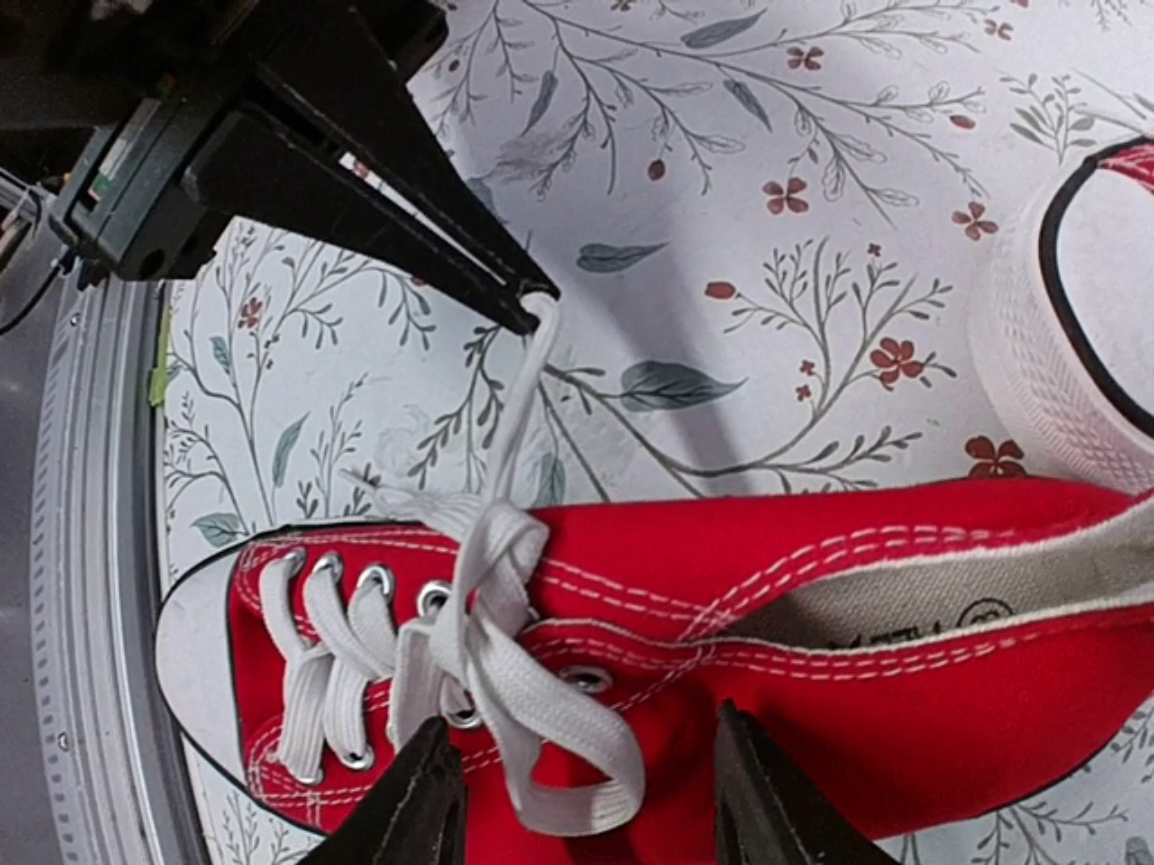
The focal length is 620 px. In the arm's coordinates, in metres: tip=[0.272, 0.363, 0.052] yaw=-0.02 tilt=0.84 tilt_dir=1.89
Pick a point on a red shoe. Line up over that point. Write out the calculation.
Red shoe: pixel (940, 644)
Going straight down, the gripper lands at: (588, 742)
Error right in the picture ≈ 0.057 m
Error up in the picture ≈ 0.012 m
Picture right, in the arm's axes = (cos(yaw), sin(yaw)) = (cos(-0.02), sin(-0.02)) = (1.000, -0.020)
Picture up, in the arm's axes = (-sin(yaw), cos(yaw)) = (0.020, 1.000)
Move = error right * picture right + error up * picture up = 0.057 * (1.000, -0.020) + 0.012 * (0.020, 1.000) = (0.057, 0.011) m
Target = tip + move = (0.272, 0.363) + (0.057, 0.011) = (0.329, 0.374) m
Distance to move = sqrt(0.057^2 + 0.011^2) = 0.058 m
Already lined up (within 0.02 m)? 0.058 >= 0.02, so no
